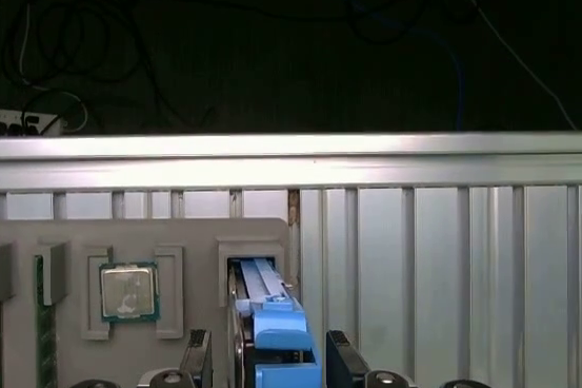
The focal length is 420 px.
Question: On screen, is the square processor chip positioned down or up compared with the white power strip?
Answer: down

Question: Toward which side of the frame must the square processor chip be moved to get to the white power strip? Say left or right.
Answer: left

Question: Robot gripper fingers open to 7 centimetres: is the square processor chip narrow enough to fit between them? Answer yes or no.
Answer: yes

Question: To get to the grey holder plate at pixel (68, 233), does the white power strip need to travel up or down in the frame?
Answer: down

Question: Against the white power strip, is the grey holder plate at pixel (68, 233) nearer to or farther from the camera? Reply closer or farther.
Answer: closer

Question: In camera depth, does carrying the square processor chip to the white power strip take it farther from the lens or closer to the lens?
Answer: farther

